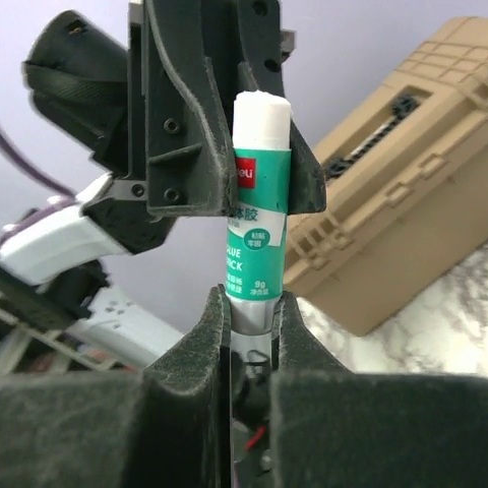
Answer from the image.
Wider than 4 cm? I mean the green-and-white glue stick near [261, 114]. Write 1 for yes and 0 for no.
0
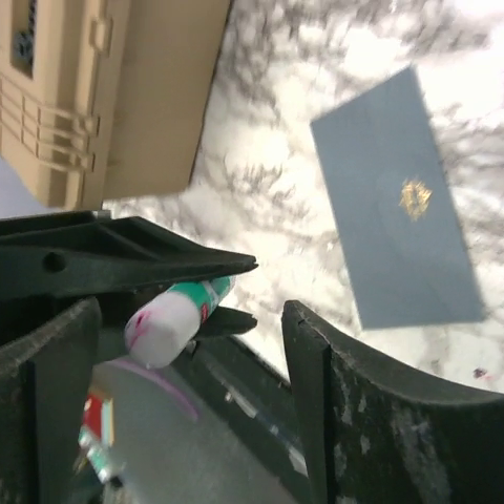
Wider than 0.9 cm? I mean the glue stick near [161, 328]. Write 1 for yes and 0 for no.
1
